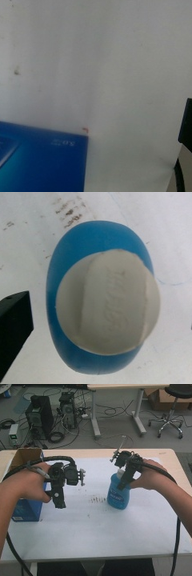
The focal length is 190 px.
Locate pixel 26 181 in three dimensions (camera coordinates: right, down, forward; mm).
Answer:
(-74, 92, 193)

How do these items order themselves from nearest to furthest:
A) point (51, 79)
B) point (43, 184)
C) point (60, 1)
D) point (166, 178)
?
1. point (43, 184)
2. point (60, 1)
3. point (51, 79)
4. point (166, 178)

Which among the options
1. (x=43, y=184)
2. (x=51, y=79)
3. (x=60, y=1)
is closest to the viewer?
(x=43, y=184)

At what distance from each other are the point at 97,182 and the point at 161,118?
0.15 m

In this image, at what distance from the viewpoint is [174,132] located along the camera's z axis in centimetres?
29.7

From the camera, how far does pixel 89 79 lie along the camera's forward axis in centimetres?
26.9

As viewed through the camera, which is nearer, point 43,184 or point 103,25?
point 43,184

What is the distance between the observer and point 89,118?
289mm

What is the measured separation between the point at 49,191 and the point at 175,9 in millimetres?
252

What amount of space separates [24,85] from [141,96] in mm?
169

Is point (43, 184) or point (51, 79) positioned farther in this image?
point (51, 79)

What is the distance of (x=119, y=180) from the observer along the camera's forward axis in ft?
1.07

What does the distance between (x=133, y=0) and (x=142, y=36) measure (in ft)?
0.15

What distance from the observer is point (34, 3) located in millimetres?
236

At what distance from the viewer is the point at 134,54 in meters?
0.26

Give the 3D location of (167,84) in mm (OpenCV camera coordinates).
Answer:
(94, -16, 272)

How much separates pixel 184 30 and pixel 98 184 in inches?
10.61

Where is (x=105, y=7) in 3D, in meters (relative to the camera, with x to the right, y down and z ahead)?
(0.010, -0.110, 0.239)

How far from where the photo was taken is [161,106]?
0.929ft

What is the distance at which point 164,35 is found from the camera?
0.25 metres

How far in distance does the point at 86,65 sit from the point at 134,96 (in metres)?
0.08

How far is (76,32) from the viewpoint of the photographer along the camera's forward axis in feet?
0.81

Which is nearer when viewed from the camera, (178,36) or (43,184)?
(43,184)
